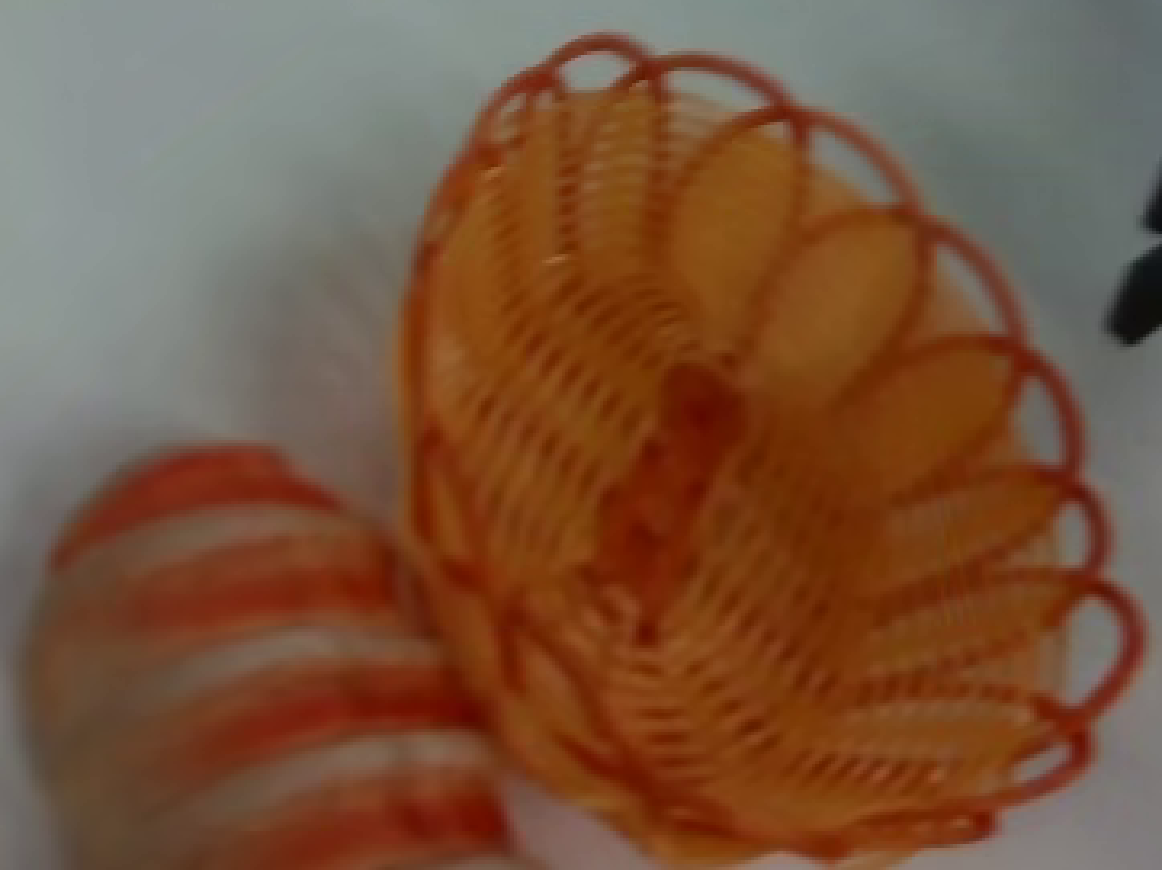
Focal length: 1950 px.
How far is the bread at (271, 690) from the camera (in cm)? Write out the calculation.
Actual size: about 6.1 cm
Edges: (24, 690), (463, 690)
Size in the image = 463 - 24 = 439 px
Distance = focal length * actual size / size in the image = 1950 * 6.1 / 439 = 27.1 cm
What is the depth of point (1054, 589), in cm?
33.0
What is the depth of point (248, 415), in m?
0.334
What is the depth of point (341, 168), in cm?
38.9
